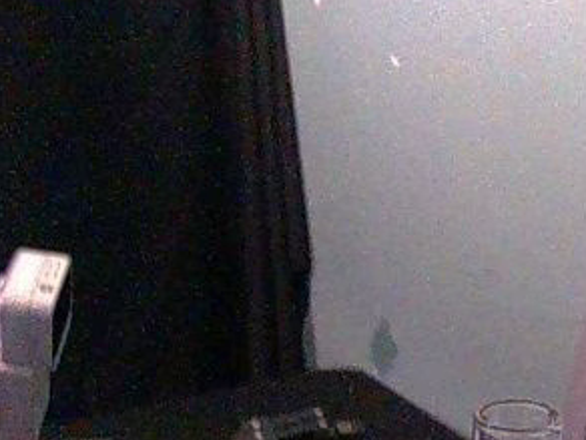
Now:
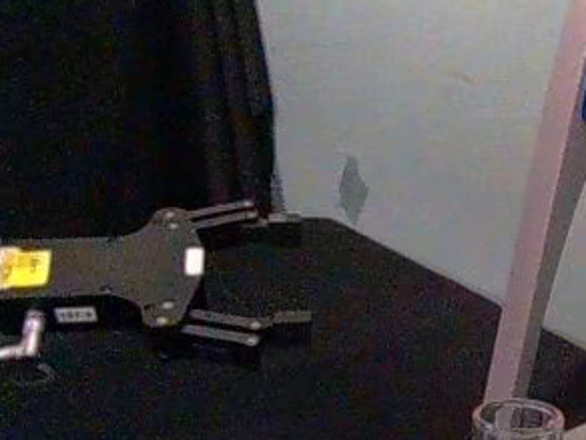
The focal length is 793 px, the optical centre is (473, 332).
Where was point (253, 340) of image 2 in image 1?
out of view
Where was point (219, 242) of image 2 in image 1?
out of view
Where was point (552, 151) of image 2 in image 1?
[584, 395]
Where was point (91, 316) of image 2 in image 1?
out of view
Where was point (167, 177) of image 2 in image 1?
[211, 325]
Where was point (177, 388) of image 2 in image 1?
out of view
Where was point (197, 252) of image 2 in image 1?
out of view
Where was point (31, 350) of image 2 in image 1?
out of view
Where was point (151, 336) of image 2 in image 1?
out of view
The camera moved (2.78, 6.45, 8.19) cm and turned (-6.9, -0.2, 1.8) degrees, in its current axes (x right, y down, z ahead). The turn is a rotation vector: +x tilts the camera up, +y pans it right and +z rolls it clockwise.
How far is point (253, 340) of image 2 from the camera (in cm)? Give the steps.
In image 1: out of view, so can't triangulate
Depth ≈ 37.1 cm
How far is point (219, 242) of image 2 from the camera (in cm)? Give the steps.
In image 1: out of view, so can't triangulate
Depth ≈ 43.0 cm
